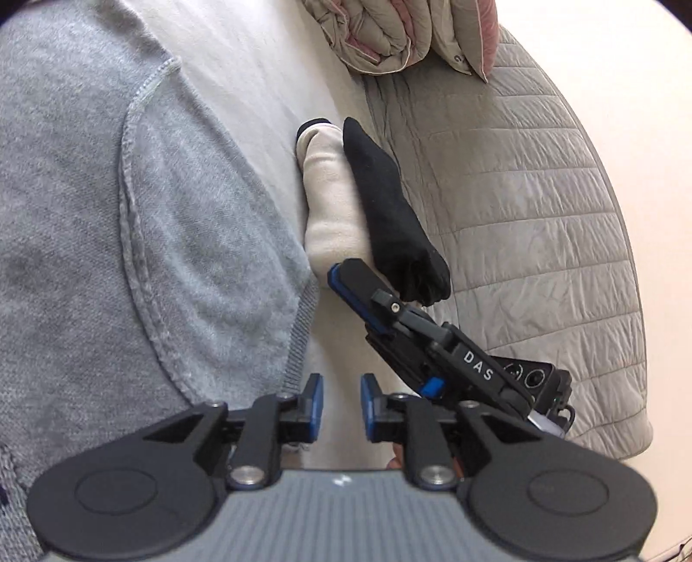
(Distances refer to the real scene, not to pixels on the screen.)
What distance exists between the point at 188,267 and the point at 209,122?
9.4 centimetres

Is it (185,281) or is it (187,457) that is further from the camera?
(185,281)

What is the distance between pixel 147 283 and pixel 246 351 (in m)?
0.066

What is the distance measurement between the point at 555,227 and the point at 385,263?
658 mm

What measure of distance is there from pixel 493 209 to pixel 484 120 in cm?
27.6

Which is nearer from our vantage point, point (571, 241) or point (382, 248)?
point (382, 248)

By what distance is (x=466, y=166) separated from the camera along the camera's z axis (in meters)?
0.689

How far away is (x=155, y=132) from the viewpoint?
0.384ft

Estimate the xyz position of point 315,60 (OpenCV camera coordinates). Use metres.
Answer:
(-0.041, -0.388, 0.407)

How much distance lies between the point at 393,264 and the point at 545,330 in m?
0.570

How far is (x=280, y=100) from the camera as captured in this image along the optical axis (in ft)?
0.842

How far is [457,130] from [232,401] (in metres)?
0.824

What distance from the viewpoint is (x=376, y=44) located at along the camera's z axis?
0.587 m

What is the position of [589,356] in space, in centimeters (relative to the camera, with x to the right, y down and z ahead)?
(58.2, 12.1, 58.7)

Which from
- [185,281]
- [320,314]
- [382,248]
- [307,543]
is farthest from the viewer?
[320,314]

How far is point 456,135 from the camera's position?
70.3cm

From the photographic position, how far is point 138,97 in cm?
10.5

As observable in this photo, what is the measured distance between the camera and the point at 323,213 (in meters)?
0.242

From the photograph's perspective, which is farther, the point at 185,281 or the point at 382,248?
the point at 382,248

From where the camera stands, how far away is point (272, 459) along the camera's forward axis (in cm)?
6.6

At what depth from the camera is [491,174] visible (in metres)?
0.678

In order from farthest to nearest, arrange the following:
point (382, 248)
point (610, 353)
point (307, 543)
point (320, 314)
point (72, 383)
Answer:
point (610, 353) > point (320, 314) > point (382, 248) > point (72, 383) > point (307, 543)

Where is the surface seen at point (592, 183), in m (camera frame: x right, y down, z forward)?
(0.679, -0.328, 0.632)
